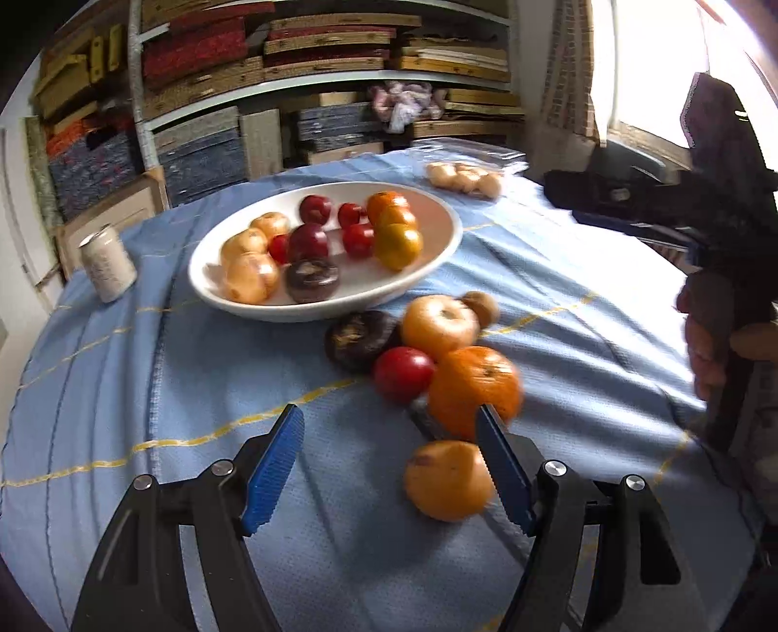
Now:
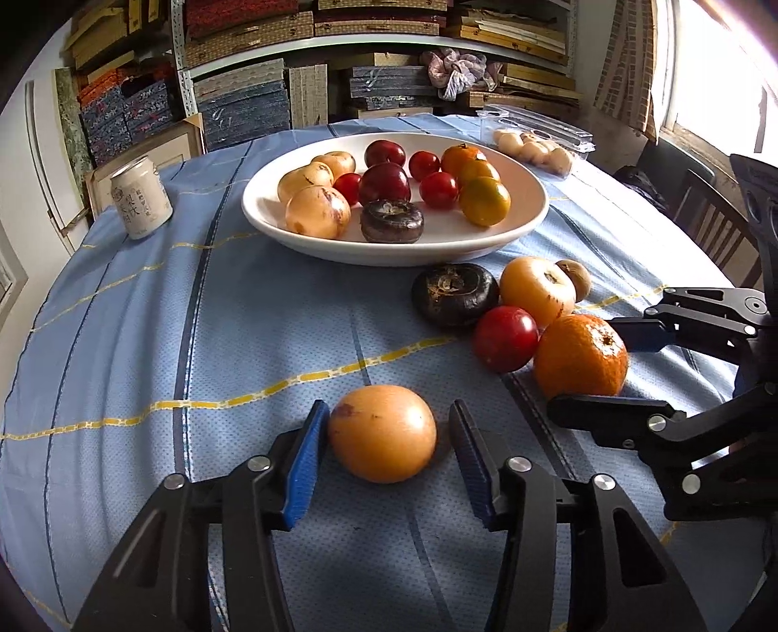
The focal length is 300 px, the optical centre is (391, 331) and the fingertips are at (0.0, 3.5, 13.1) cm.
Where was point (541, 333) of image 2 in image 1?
[436, 367]
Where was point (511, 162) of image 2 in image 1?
[429, 200]
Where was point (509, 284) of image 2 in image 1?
[407, 326]
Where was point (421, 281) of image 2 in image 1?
[330, 332]
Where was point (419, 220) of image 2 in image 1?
[333, 276]
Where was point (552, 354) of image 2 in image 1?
[436, 386]
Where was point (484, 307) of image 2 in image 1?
[382, 350]
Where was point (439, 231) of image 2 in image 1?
[356, 281]
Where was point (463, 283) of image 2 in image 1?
[366, 329]
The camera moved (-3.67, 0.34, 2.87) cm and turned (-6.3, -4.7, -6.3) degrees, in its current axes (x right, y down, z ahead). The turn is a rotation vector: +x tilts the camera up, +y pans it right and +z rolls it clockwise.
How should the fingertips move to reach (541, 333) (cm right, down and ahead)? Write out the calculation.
Same point in image 1: (436, 367)
Lens distortion: too large to triangulate
Depth ≈ 13.6 cm
Right of the camera ≈ 7.5 cm
Down from the camera ≈ 0.1 cm
Offset = (right, down, depth) − fingertips = (7.5, 0.1, 13.6) − (0.0, 3.5, 13.1) = (7.5, -3.4, 0.5) cm
If I closed now, would that point be between the fingertips? no
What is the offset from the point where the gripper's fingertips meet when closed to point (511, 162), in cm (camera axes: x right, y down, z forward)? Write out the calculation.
Same point in image 1: (429, 200)
Lens distortion: too large to triangulate
Depth ≈ 25.0 cm
Right of the camera ≈ 12.1 cm
Down from the camera ≈ -17.1 cm
Offset = (right, down, depth) − fingertips = (12.1, -17.1, 25.0) − (0.0, 3.5, 13.1) = (12.1, -20.6, 11.9) cm
If I closed now, would that point be between the fingertips? no
